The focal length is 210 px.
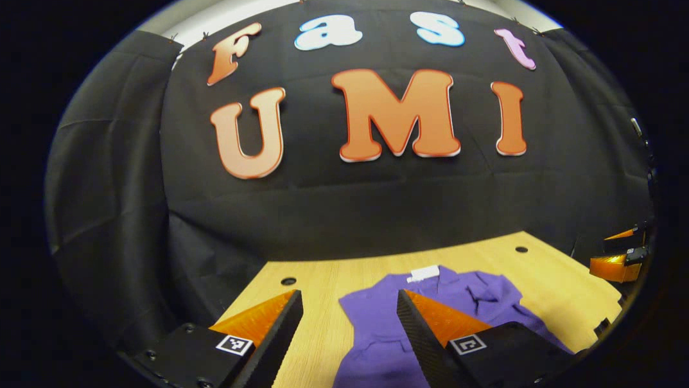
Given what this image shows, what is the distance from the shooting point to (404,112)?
50.9 centimetres

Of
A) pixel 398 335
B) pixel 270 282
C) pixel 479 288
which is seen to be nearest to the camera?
pixel 398 335

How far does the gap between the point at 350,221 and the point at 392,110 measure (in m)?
0.40

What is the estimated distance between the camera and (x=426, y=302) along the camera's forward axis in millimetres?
108

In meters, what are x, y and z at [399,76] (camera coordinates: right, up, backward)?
(0.150, 0.374, -0.472)

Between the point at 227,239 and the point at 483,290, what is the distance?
887mm

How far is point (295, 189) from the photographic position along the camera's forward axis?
606mm

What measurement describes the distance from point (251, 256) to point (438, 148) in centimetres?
76.4

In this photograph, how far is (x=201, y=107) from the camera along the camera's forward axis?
0.51 meters

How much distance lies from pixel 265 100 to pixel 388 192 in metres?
0.48

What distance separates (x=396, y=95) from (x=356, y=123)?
14.8 centimetres

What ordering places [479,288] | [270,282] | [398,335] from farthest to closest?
[270,282] → [479,288] → [398,335]

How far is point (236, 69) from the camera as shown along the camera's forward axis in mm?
476

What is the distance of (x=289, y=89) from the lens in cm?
50.9

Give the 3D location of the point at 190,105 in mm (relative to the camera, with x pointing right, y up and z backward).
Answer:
(-544, 366, -506)

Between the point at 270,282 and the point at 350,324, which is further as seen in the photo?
the point at 270,282

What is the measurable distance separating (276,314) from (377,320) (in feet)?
1.26

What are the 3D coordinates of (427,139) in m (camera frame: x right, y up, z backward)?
(0.231, 0.178, -0.526)

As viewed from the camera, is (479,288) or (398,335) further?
(479,288)

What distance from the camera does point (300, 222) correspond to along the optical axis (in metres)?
0.65

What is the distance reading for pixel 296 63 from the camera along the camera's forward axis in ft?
1.59

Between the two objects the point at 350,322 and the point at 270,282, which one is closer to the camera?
the point at 350,322

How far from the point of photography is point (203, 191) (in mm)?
600
